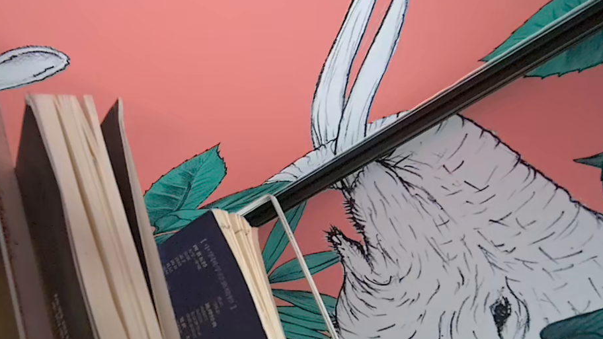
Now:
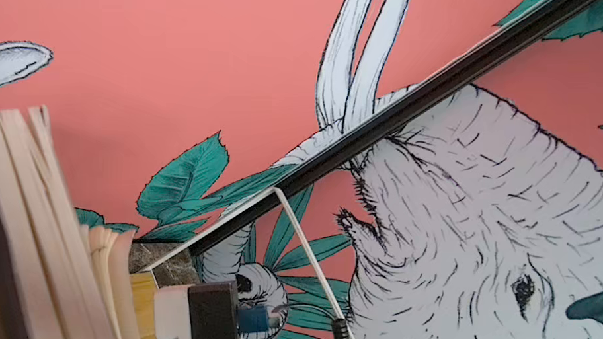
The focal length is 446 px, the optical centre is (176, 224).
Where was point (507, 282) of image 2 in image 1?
[486, 303]
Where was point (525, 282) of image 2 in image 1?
[502, 304]
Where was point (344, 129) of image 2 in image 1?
[337, 150]
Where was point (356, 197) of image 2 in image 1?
[345, 216]
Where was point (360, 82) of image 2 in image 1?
[352, 106]
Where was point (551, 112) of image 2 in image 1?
[530, 144]
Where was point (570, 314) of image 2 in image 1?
[544, 336]
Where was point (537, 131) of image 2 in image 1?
[517, 162]
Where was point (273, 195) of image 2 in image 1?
[270, 206]
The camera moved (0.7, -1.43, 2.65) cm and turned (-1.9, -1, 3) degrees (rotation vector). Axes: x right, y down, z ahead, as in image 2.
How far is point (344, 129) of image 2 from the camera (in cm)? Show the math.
Same point in image 1: (337, 150)
Lens distortion: small, but non-square pixels can throw off triangulation
Depth ≈ 78.9 cm
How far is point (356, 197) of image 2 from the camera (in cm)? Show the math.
Same point in image 1: (345, 216)
Lens distortion: small
With the camera's turn undone = (345, 216) rotated by (1.9, 1, -3) degrees = (353, 192)
Disparity in y = 192 − 197 = -5 px, too small to triangulate
Depth ≈ 81.6 cm
